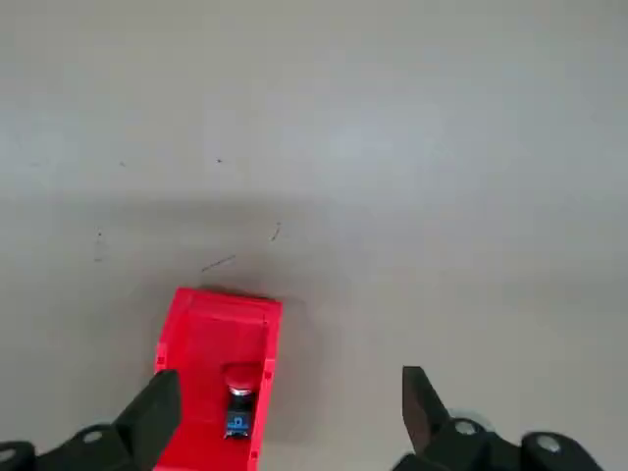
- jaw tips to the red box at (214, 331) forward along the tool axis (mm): 266
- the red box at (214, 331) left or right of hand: left
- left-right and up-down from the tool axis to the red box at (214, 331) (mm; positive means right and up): [-107, -83]
